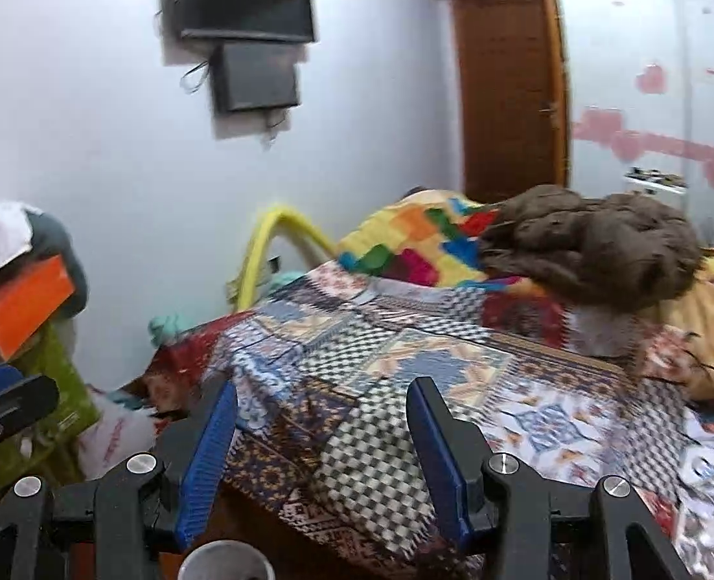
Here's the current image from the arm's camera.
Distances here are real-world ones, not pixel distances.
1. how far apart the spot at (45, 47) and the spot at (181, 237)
~86.2 cm
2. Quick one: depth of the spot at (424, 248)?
It's roughly 110.2 cm from the lens.
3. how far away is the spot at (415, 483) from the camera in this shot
The depth is 52.5 cm.
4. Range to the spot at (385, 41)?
211.5 cm, roughly.
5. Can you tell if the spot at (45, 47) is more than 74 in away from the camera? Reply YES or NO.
NO
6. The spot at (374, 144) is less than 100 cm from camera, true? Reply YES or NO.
NO
